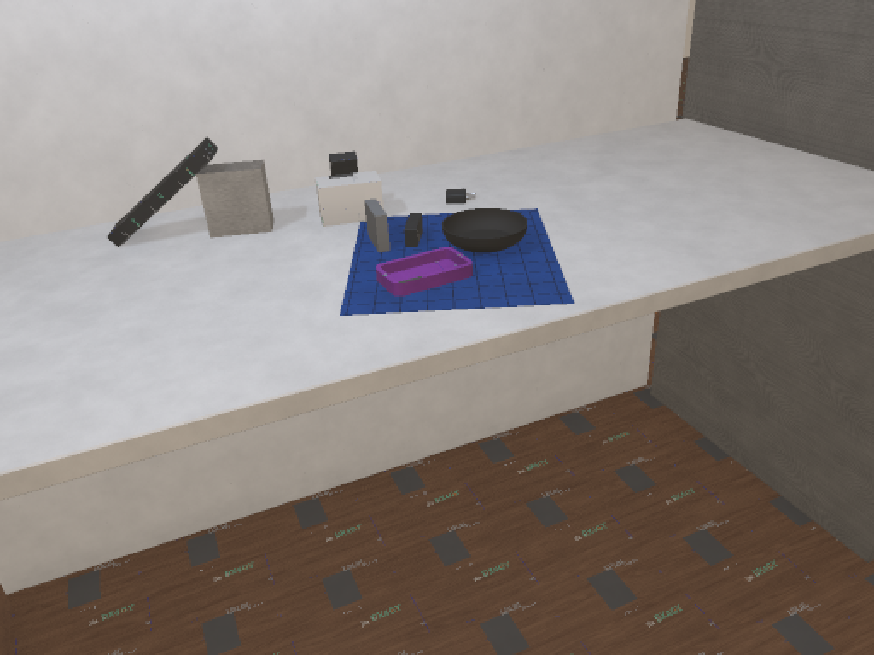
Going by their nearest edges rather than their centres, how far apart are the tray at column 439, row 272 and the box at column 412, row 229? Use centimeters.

5.7

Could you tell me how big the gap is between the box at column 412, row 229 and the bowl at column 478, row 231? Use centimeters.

3.5

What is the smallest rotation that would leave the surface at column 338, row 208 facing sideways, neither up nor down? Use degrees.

0

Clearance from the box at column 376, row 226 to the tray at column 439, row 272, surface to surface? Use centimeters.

6.7

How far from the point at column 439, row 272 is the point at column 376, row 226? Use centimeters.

14.0

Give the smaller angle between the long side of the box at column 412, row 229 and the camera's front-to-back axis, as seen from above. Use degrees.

8

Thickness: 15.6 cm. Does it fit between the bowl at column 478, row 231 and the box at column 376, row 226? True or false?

False

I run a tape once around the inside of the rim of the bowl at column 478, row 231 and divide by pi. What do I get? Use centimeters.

11.5

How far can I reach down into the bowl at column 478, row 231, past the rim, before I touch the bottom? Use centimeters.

2.6

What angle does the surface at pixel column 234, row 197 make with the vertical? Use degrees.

0

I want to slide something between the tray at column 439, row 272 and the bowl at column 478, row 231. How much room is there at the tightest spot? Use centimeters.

0.8

